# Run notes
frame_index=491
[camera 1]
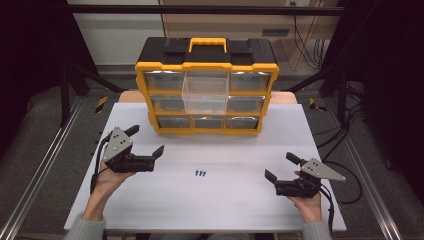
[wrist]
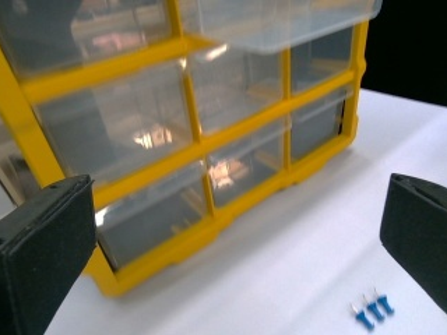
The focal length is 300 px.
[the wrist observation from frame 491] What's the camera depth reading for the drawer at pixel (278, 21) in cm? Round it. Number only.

17

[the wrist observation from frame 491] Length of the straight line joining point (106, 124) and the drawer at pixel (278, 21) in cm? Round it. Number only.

14

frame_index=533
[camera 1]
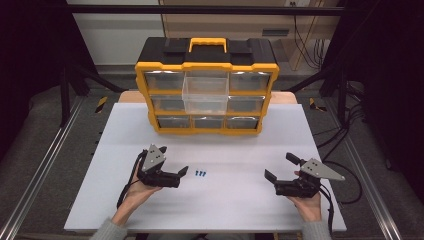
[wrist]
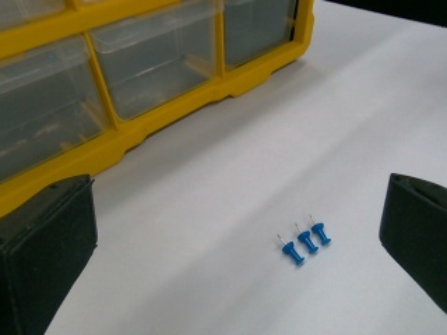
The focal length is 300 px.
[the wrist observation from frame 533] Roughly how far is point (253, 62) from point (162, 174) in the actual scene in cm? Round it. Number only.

17

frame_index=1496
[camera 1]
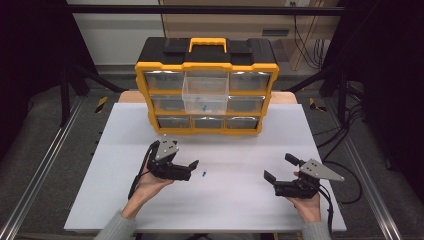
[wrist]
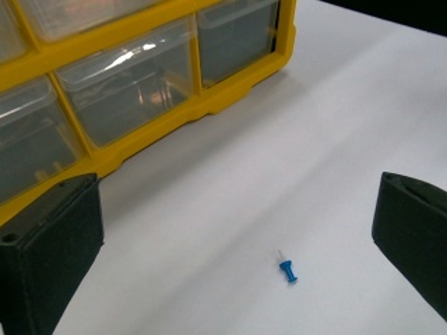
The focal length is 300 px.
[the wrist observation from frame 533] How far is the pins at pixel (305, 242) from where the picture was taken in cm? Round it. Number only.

20

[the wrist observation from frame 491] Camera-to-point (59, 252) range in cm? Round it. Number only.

7

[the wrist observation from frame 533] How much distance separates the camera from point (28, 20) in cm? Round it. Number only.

17

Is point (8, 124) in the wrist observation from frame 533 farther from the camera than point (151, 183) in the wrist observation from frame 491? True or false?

False

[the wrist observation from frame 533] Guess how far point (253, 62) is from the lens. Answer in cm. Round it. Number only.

33

